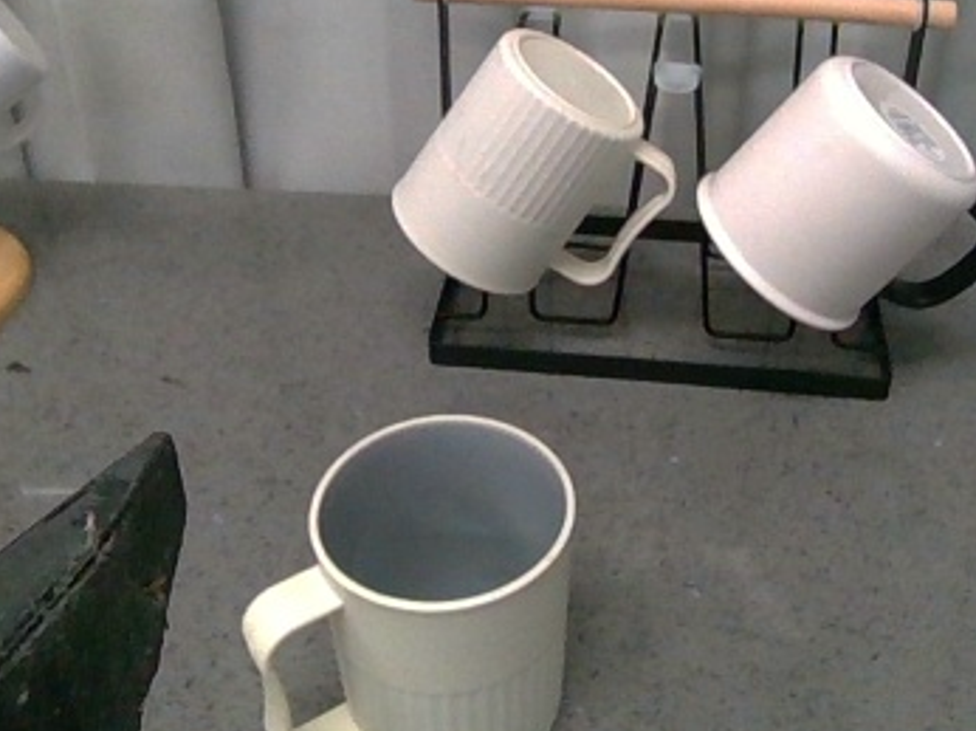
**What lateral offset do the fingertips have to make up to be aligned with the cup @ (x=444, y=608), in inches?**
Left 1.3 in.

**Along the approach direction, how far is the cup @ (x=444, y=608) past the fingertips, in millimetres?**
Roughly 144 mm.

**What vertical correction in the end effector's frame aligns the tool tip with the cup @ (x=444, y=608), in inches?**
Down 7.4 in.

